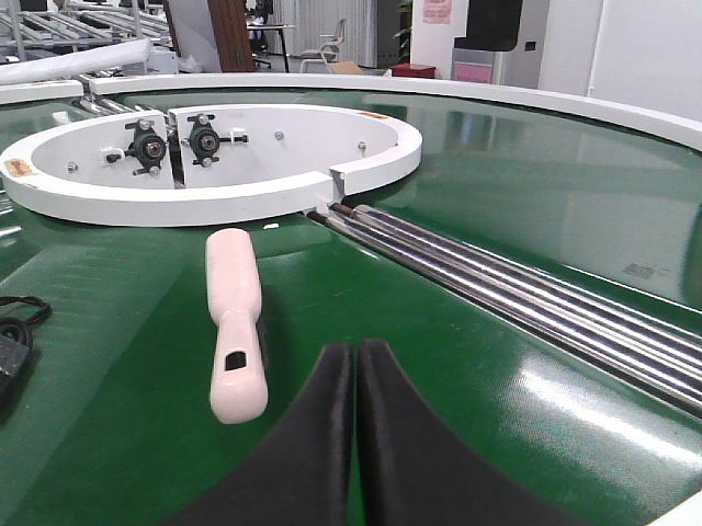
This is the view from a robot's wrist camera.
The gap between the jaw tips and the broom at column 237, row 319 is about 9 in.
From where the picture was taken, the silver rails at column 528, row 295 is about 19 in away.
Compared with the fingertips, the silver rails at column 528, row 295 sits off to the side by 6 in right.
